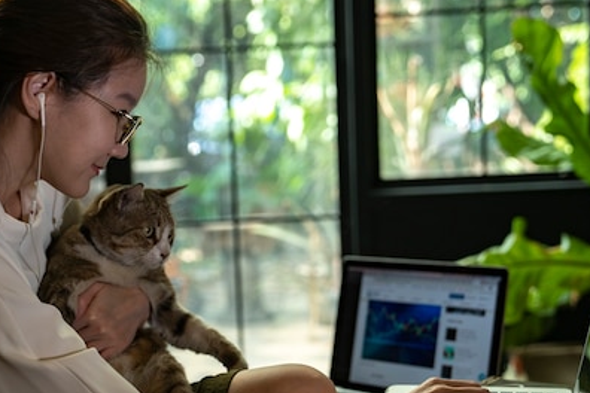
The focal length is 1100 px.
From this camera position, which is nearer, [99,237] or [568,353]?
[99,237]

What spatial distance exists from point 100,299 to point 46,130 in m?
0.35

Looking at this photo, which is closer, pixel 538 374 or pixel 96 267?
pixel 96 267

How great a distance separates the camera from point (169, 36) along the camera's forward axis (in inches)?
143

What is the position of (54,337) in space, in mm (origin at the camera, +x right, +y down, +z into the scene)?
(-287, 168, 1299)

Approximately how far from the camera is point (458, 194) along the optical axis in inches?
144

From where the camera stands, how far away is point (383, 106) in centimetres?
369

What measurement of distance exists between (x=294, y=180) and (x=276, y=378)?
2.22m

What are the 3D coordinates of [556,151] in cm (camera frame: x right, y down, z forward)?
(80, -14, 340)

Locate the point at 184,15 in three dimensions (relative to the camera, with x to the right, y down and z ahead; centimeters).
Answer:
(-36, -59, 362)

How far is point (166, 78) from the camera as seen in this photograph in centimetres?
365

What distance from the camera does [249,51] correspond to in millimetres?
3644

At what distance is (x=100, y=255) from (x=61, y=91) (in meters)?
0.38

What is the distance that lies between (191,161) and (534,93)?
3.83ft

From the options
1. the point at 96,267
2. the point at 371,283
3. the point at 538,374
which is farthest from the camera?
the point at 538,374

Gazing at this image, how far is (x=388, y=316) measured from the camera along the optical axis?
203 centimetres

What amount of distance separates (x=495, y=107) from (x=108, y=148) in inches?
93.7

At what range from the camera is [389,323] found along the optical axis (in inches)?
79.9

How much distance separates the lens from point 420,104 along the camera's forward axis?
12.1 feet

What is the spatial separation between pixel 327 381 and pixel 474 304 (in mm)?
532

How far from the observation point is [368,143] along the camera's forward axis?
365 cm

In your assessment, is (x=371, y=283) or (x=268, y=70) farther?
(x=268, y=70)

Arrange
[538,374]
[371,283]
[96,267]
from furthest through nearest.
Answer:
1. [538,374]
2. [371,283]
3. [96,267]
